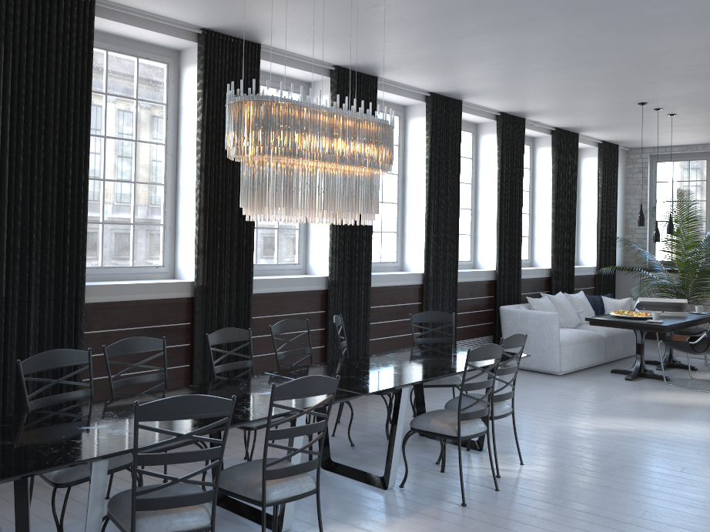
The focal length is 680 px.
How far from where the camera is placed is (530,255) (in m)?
10.4

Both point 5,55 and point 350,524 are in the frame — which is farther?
point 5,55

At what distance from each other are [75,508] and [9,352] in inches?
47.9

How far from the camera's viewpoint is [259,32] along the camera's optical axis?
5.65 meters

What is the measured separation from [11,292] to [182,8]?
2.38 metres

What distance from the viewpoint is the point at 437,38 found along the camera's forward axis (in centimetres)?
568

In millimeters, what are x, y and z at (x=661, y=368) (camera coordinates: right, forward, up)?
(3890, 8647, -1296)

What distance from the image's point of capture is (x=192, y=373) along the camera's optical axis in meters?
5.76

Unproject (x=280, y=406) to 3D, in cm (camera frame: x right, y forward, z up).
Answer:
(-33, 312, -63)

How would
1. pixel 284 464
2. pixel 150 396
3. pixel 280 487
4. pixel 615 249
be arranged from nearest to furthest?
pixel 280 487 < pixel 284 464 < pixel 150 396 < pixel 615 249

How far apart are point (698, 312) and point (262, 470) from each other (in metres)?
7.54

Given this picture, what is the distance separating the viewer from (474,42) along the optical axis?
578 cm

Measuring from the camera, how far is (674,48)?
5.79 m

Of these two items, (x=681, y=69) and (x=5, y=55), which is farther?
(x=681, y=69)

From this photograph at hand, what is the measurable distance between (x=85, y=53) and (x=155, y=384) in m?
2.57

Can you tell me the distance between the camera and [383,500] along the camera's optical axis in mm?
4247

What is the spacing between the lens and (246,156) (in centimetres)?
384

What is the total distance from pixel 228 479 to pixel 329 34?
379 cm

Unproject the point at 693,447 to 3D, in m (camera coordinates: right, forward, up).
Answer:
(2.67, 5.40, -1.43)

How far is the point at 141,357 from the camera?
17.8ft

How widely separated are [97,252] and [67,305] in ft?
2.24

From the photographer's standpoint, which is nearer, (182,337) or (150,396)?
(150,396)

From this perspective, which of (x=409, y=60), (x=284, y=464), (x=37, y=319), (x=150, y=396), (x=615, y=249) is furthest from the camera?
(x=615, y=249)
